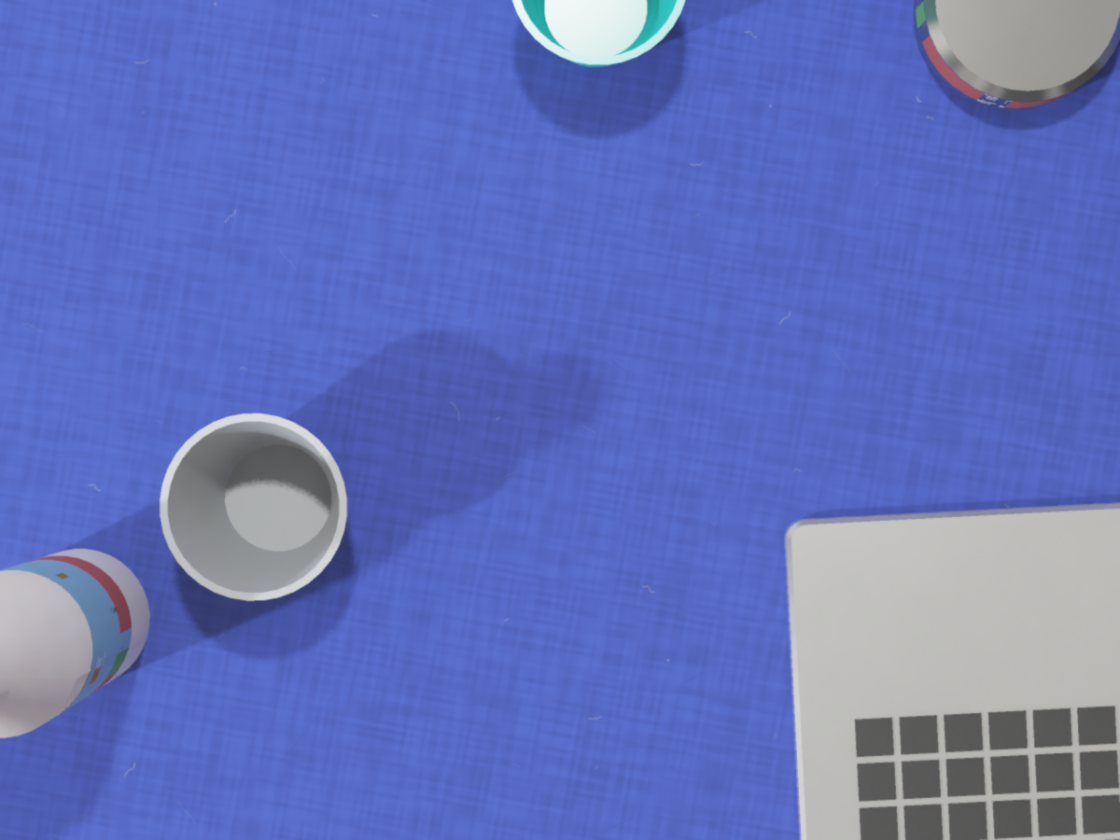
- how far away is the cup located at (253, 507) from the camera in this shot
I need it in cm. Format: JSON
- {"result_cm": 93.1}
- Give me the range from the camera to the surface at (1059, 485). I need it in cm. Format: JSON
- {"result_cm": 93.5}
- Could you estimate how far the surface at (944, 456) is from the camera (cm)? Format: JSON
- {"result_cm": 93.4}
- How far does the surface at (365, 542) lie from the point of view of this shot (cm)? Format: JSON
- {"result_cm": 93.5}
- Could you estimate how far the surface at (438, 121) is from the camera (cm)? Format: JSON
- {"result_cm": 93.3}
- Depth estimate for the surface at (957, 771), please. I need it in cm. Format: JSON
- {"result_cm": 92.3}
